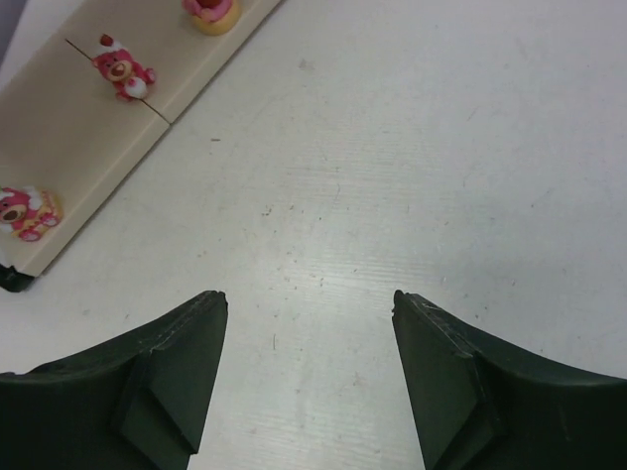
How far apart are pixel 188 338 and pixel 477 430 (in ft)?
0.244

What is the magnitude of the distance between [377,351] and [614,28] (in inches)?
14.04

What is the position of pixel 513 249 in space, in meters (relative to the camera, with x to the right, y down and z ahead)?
(0.162, 0.012, 0.317)

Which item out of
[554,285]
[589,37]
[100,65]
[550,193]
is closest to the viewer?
[554,285]

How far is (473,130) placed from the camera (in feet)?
1.169

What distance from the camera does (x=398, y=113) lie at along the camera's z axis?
1.255 feet

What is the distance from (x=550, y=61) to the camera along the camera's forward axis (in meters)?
0.356

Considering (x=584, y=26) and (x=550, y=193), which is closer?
(x=550, y=193)

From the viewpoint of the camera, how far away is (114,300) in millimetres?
409

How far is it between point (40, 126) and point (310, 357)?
1.424 feet

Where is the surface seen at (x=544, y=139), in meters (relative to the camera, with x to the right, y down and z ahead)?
(0.200, -0.083, 0.336)

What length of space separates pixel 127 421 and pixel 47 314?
44.4cm

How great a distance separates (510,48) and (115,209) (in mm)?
449

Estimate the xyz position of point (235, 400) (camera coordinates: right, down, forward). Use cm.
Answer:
(-6.9, 14.5, 34.2)

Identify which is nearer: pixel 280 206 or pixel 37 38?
pixel 280 206

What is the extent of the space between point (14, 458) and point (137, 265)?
39.4 cm

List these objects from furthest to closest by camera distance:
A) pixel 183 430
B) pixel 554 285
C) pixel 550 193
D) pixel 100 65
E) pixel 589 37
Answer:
pixel 100 65 → pixel 589 37 → pixel 550 193 → pixel 554 285 → pixel 183 430

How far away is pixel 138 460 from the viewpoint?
0.078 meters

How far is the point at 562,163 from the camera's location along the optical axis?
0.326 meters

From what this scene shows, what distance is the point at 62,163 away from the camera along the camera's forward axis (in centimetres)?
44.8

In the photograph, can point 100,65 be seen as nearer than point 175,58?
Yes

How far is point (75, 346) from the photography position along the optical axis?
1.327ft

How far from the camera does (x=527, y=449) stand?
0.061 m
